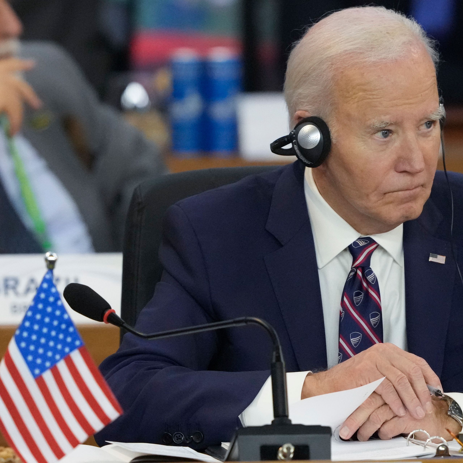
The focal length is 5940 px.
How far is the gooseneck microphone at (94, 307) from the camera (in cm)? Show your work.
Edge pixels: (66, 287), (330, 458)
True size parallel to the image plane: about 31.2 cm
Size in pixels = sqrt((330 - 66)^2 + (458 - 287)^2) = 315 px
Distance from the camera = focal length * true size / size in pixels = 5940 * 31.2 / 315 = 588.3 cm
